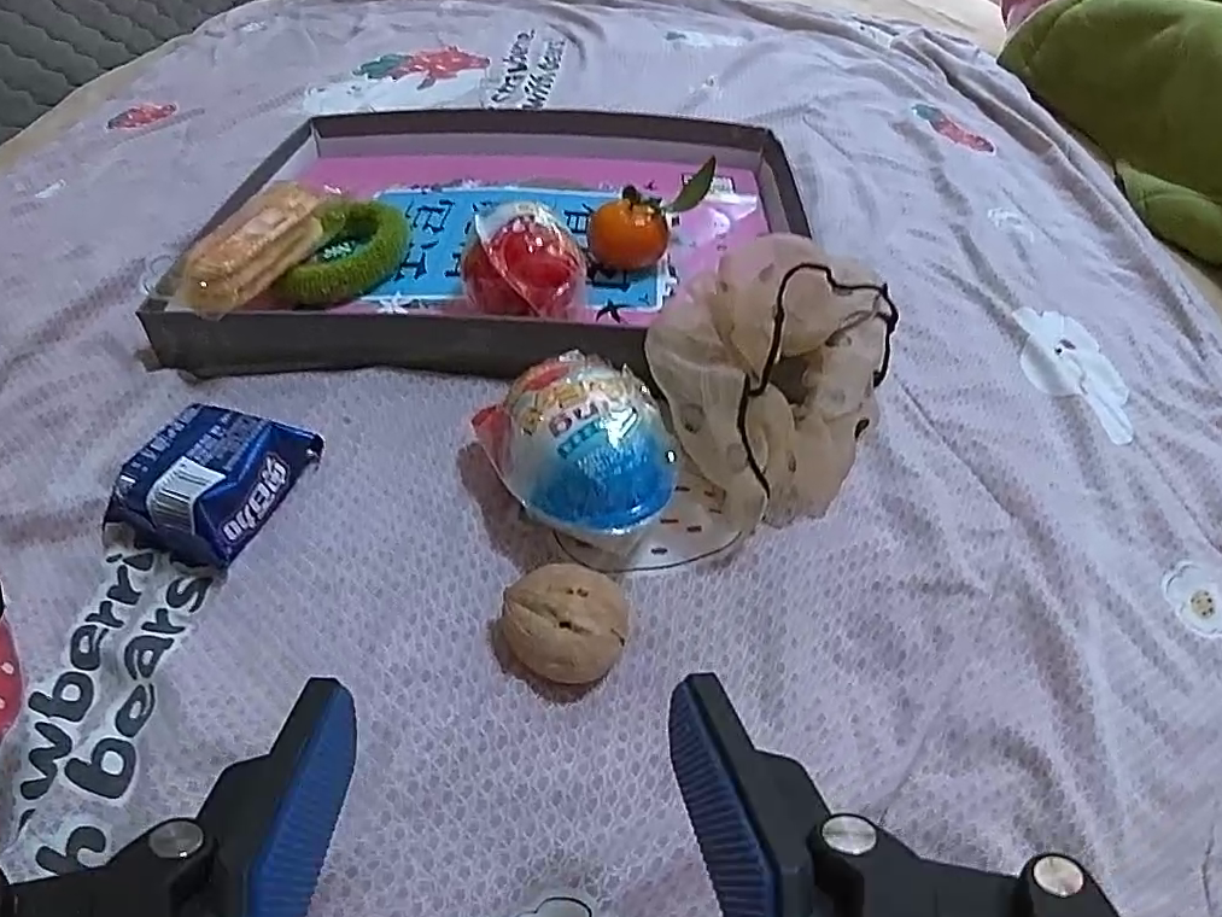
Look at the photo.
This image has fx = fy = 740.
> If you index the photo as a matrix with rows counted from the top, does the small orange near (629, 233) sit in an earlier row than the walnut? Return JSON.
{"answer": "yes"}
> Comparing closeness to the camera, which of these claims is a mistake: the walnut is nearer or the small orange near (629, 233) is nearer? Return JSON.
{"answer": "the small orange is nearer"}
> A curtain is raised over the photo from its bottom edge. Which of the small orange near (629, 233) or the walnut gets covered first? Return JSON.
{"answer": "the walnut"}
